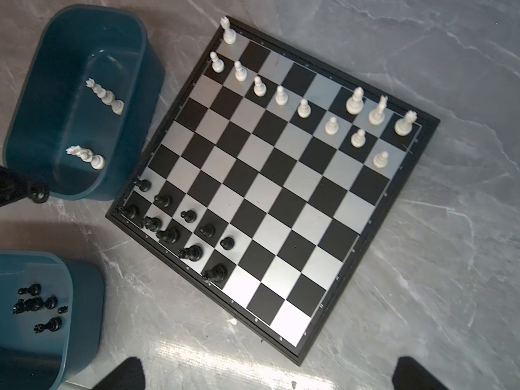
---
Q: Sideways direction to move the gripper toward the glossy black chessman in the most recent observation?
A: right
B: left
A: B
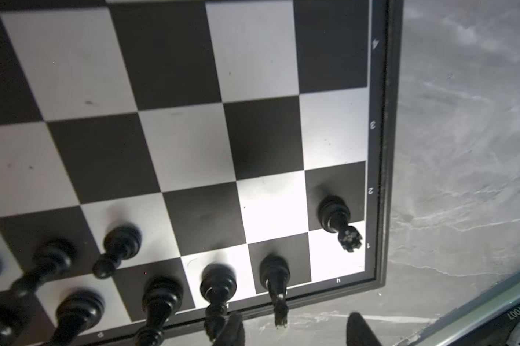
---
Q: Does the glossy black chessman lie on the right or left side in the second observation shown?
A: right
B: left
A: B
